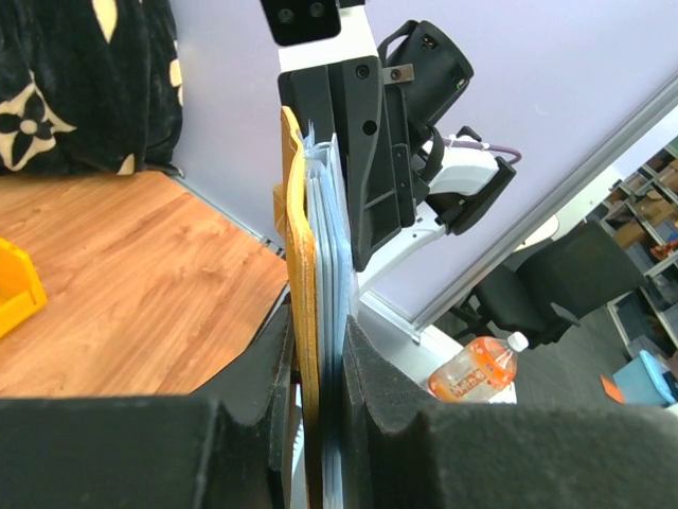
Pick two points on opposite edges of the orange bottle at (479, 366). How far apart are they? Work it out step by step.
Physical size: about 9.2 cm
Endpoints: (464, 348), (499, 390)
Apparent size = sqrt((499 - 464)^2 + (390 - 348)^2) = 55 px
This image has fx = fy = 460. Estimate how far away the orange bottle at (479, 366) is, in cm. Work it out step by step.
Depth = focal length * physical size / apparent size = 460 * 9.2 / 55 = 76.9 cm
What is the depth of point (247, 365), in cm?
9.6
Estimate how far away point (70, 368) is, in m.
0.538
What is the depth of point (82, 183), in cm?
74.7
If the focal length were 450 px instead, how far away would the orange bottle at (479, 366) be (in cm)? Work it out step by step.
Depth = focal length * physical size / apparent size = 450 * 9.2 / 55 = 75.3 cm
